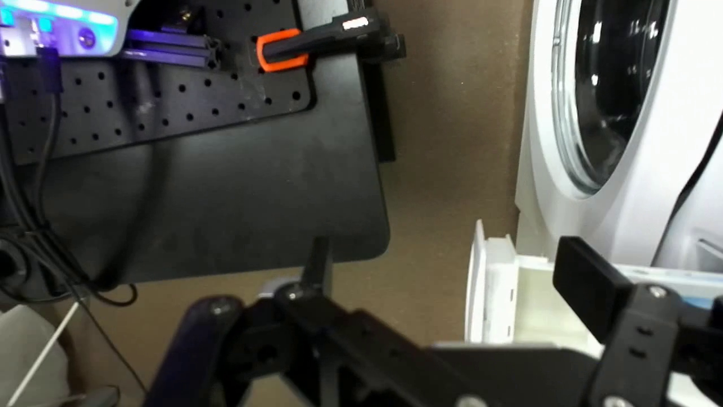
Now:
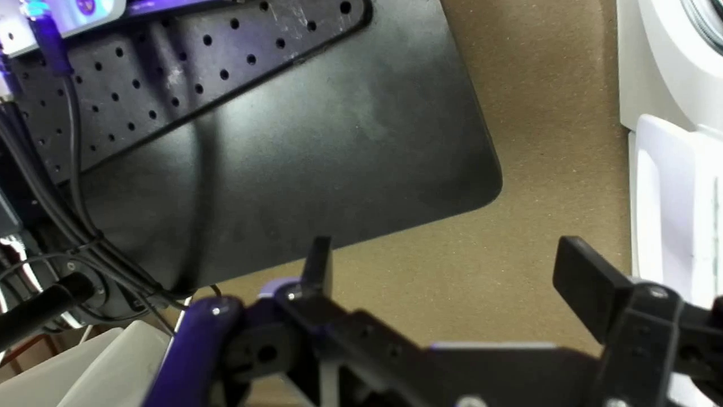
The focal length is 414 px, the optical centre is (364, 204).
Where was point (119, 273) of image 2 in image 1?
[54, 260]
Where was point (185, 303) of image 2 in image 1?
[106, 296]
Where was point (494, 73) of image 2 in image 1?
[423, 138]
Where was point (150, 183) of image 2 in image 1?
[99, 186]
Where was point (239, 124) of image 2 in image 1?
[191, 156]
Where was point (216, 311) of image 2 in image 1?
on the gripper
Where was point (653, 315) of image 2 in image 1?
on the gripper
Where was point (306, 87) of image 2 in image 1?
[254, 141]
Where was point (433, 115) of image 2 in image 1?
[346, 185]
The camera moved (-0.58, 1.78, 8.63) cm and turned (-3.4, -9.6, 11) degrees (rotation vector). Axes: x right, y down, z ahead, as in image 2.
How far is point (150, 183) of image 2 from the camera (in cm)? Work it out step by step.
Same point in image 1: (99, 186)
Lens distortion: small
With the camera's turn undone = (99, 186) rotated by (3.4, 9.6, -11) degrees = (187, 204)
Disparity in x = 187 - 150 = 37 px
Pixels from centre = 187 - 364 = -177 px
Depth = (focal length * move right - pixels from centre * move ahead) / disparity = (414 * (-0.58) - (-177) * 8.63) / 37 = (-240.12 - (-1527.51)) / 37 = 1287.39 / 37 = 34.8 cm
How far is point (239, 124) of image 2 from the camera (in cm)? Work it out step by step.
Same point in image 1: (191, 156)
Lens distortion: small
With the camera's turn undone = (191, 156) rotated by (3.4, 9.6, -11) degrees = (259, 160)
Disparity in y = 160 - 124 = 36 px
Pixels from centre = 160 - 204 = -44 px
Depth = (focal length * move down - pixels from centre * move ahead) / disparity = (414 * 1.78 - (-44) * 8.63) / 36 = (736.92 - (-379.72)) / 36 = 1116.64 / 36 = 31.0 cm
